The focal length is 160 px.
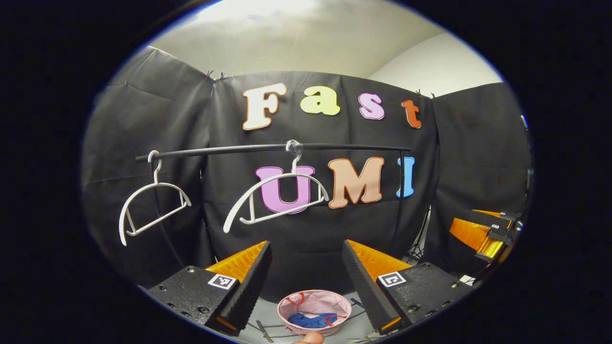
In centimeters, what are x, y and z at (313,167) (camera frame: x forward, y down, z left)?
(78.5, -4.0, -3.9)

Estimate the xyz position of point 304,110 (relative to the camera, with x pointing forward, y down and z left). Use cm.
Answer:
(75.5, -39.5, 0.8)

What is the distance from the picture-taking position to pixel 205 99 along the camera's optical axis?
2.178 feet

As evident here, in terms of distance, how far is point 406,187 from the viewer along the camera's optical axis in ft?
2.585

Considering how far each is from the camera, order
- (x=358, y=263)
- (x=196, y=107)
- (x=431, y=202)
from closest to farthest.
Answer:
(x=358, y=263), (x=196, y=107), (x=431, y=202)

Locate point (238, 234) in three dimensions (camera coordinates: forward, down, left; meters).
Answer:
(0.741, 0.380, 0.379)

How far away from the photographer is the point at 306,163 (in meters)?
0.782

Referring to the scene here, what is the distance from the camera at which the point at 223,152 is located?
29.6 centimetres

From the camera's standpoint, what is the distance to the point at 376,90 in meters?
0.796

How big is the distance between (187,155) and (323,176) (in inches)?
25.19

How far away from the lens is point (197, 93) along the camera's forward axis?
0.585 m

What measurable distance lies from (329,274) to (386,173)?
2.668 feet

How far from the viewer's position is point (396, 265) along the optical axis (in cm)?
7.8

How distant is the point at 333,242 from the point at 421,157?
84.5 centimetres

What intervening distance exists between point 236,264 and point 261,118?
79.4 cm

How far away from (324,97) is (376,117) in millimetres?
339

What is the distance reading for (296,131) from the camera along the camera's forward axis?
0.759m

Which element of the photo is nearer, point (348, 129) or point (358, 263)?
point (358, 263)

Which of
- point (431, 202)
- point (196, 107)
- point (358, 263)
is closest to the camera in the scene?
point (358, 263)

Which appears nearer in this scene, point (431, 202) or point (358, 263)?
point (358, 263)

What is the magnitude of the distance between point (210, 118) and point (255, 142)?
34.8cm

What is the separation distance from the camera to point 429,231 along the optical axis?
689mm

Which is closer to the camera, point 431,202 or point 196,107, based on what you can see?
point 196,107
